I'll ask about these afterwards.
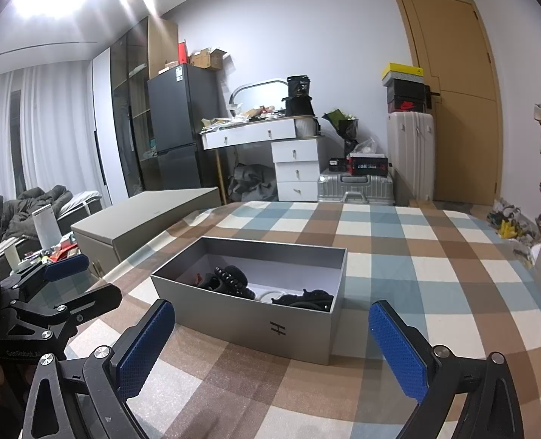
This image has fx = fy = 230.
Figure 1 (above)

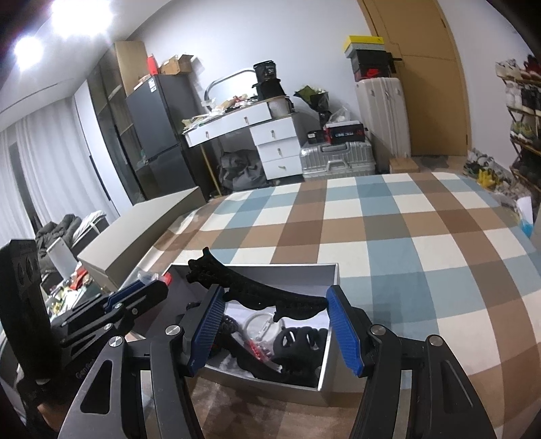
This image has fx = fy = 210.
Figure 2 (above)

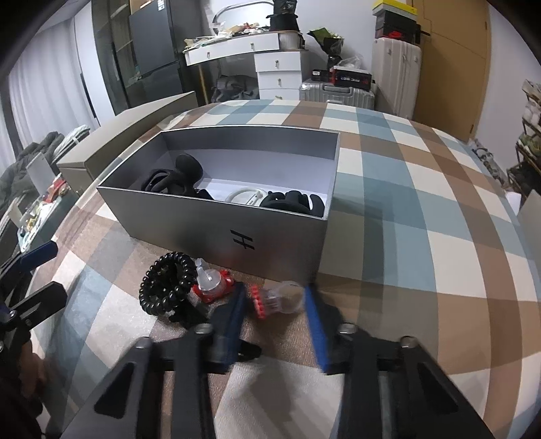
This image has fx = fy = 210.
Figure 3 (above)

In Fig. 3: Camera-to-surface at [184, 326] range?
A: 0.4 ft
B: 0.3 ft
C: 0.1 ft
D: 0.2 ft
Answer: A: 0.4 ft
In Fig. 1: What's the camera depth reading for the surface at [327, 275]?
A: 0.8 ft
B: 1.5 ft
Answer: A: 0.8 ft
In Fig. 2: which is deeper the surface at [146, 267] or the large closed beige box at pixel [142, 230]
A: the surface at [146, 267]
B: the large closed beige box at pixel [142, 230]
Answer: B: the large closed beige box at pixel [142, 230]
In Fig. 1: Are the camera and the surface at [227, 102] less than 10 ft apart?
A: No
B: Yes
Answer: B: Yes
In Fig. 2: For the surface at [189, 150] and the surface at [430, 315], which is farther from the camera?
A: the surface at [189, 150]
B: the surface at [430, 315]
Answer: A: the surface at [189, 150]
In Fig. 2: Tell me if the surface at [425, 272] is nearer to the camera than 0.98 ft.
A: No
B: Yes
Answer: B: Yes
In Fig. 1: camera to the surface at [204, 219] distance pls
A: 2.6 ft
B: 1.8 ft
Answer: B: 1.8 ft
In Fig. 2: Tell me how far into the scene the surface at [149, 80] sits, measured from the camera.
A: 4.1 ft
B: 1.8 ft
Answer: A: 4.1 ft
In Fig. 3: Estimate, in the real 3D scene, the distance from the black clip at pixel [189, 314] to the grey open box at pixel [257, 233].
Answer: 0.2 ft
